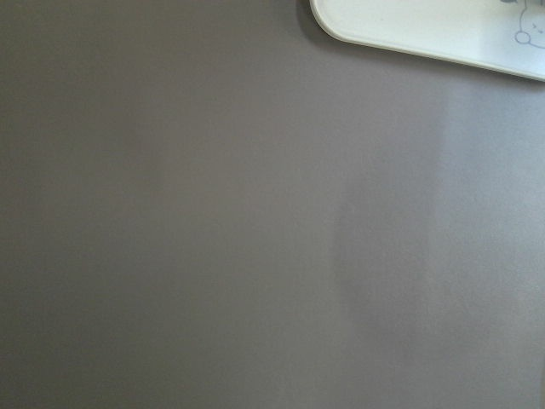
- Of the spot at (120, 211) and the spot at (513, 132), which has the smaller depth?
- The spot at (120, 211).
- How far from the camera would you say the spot at (133, 227) is?
- About 11.3 inches.
- Depth estimate for the spot at (50, 56), please.
- About 10.7 inches.
- How far apart are the spot at (50, 56) and the spot at (7, 262) in real space, point to point?
- About 5.6 inches.
- Please report the distance between the lens and the spot at (270, 129).
- About 12.3 inches.
- how far apart the spot at (513, 132) and the spot at (278, 252)
- About 10.3 inches.
- How much is the distance from the spot at (133, 227) to the spot at (120, 211)?
- About 0.6 inches.
